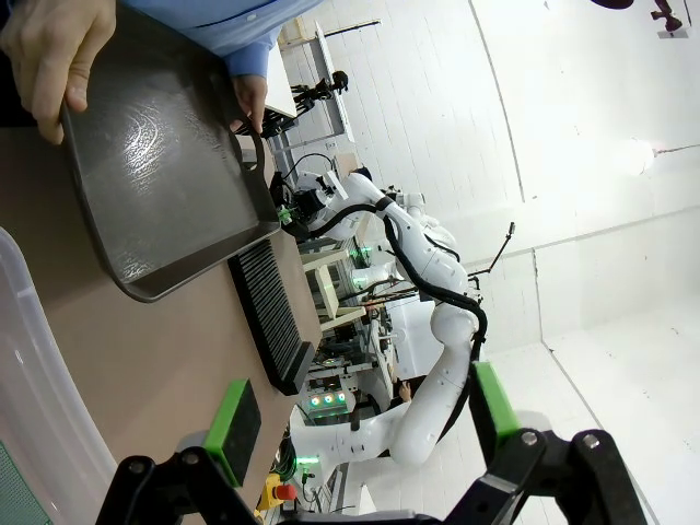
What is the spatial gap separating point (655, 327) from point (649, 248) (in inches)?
40.17

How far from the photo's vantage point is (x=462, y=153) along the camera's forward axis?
4117mm

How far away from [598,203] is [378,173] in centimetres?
267.6

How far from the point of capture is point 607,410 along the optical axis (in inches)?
125.28

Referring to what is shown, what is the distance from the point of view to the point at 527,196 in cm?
415.2

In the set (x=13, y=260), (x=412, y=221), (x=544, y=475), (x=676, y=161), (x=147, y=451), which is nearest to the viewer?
(x=544, y=475)

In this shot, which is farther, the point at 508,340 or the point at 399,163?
the point at 508,340

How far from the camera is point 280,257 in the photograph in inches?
36.71

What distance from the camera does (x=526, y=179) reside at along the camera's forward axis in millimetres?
4100

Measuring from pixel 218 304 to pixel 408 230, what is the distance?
20.51 inches

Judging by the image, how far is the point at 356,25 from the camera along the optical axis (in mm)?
3779

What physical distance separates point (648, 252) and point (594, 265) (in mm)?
862

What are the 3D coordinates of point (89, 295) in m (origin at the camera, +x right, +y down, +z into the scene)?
(-0.263, 0.028, 0.341)

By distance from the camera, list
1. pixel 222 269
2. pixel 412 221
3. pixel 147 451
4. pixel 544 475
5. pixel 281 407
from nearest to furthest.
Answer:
1. pixel 544 475
2. pixel 147 451
3. pixel 222 269
4. pixel 281 407
5. pixel 412 221

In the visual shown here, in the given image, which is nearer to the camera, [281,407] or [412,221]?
[281,407]

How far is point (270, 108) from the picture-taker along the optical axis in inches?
44.51

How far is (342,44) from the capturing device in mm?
3903

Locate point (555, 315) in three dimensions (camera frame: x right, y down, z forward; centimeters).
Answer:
(259.8, 59.5, 454.0)

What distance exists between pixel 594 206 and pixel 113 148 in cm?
493.4

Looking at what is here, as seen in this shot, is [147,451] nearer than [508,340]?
Yes

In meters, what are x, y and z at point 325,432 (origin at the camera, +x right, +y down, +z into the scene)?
(-0.066, 0.443, 1.009)

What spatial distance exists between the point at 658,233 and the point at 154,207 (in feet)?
18.333

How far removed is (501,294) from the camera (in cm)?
454.5
